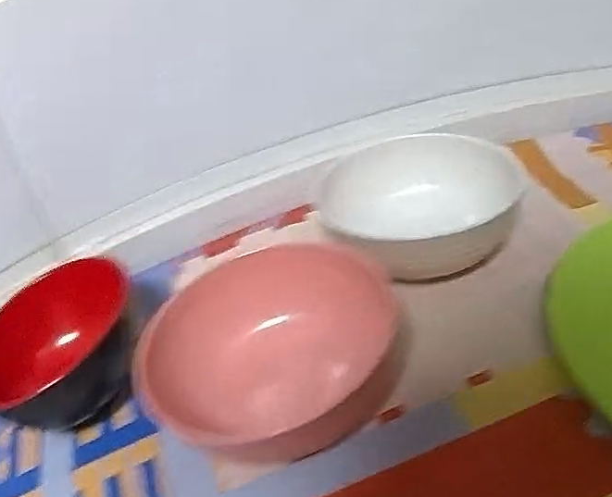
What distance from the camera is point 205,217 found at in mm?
401

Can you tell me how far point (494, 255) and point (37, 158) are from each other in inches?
12.04

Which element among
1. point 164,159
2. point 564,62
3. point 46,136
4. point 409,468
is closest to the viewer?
point 409,468

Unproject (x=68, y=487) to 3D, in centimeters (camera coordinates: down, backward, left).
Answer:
(11.9, -27.5, 13.7)

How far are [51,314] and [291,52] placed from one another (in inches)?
8.90

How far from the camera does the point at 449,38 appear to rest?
1.305ft

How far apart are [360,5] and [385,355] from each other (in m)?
0.257

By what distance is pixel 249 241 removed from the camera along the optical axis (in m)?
0.395

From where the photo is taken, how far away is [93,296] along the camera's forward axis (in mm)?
336

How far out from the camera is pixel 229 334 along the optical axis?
29.6cm

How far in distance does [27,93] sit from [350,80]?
0.219 m

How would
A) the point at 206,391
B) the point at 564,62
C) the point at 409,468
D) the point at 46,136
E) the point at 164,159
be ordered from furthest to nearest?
the point at 564,62
the point at 164,159
the point at 46,136
the point at 206,391
the point at 409,468

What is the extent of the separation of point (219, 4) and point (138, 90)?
0.074 metres

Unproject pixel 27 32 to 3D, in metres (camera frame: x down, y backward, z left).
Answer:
(-0.146, -0.312, 0.178)

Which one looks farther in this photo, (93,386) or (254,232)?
(254,232)

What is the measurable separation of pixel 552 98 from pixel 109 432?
1.332 feet

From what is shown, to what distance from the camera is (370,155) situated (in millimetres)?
378

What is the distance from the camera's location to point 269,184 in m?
0.404

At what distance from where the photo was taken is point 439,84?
415 millimetres

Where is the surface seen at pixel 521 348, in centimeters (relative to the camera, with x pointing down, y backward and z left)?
(4.9, -27.2, -11.0)

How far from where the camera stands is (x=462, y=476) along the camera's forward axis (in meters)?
0.221

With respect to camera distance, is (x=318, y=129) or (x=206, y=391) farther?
(x=318, y=129)

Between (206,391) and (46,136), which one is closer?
(206,391)
